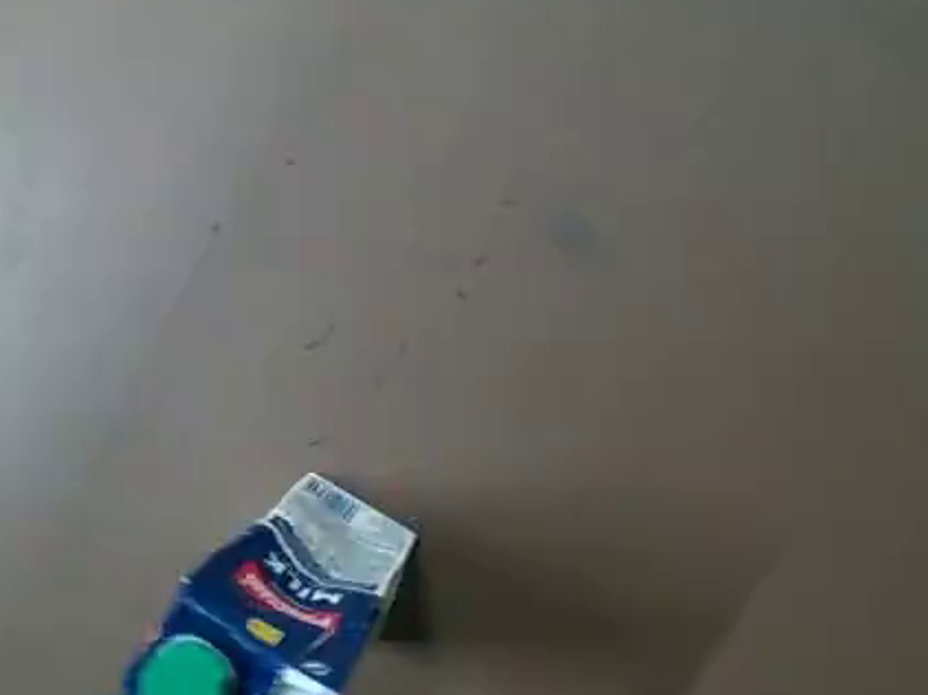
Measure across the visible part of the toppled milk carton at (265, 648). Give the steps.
Physical size ≈ 6.8 cm
Endpoints: (177, 597), (341, 692)
Size in pixels = √((341 - 177)² + (692 - 597)²) = 190 px
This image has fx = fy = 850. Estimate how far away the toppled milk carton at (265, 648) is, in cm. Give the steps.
Depth = focal length × physical size / size in pixels = 850 × 6.8 / 190 = 30.4 cm
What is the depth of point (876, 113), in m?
0.444
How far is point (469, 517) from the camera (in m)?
0.479
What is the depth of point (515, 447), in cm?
47.4
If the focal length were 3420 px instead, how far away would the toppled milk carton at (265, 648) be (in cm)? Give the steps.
Depth = focal length × physical size / size in pixels = 3420 × 6.8 / 190 = 122.4 cm
